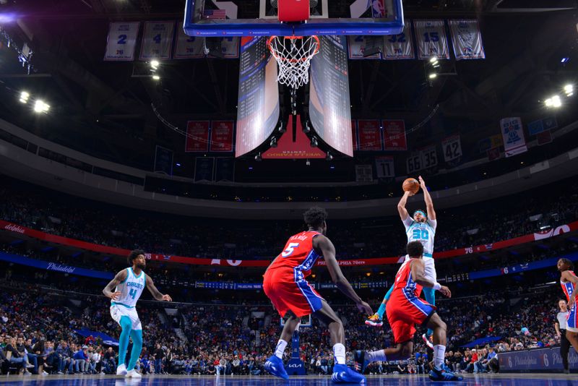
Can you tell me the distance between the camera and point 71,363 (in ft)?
50.4

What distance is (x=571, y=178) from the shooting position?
30844mm

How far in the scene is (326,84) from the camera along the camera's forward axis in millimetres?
14305

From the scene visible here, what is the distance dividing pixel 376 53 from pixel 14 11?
14015 mm

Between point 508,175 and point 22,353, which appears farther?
point 508,175

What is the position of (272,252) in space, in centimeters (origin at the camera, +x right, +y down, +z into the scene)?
(-146, 512, 3712)

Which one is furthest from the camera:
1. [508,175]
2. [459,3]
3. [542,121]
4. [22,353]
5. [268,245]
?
[268,245]

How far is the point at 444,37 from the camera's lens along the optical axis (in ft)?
53.8

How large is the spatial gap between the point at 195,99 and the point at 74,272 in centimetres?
1461

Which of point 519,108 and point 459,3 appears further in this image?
point 519,108

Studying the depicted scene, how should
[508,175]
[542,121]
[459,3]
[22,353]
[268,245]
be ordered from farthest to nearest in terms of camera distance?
[268,245] → [508,175] → [542,121] → [459,3] → [22,353]

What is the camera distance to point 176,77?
2630cm

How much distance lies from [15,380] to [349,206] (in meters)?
32.6

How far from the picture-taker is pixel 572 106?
27188 millimetres

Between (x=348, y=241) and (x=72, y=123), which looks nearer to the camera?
(x=72, y=123)

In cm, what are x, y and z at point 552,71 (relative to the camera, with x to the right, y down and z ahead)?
(1478, -683, 2427)

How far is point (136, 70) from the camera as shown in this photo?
20.9 m

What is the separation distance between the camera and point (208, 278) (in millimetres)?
38094

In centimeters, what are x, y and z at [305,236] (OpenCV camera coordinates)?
(19, 51, 508)

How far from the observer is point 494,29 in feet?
75.5

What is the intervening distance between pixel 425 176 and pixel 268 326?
53.3ft

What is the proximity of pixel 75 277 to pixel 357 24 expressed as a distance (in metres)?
32.0

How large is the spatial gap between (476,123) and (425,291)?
27.1 metres
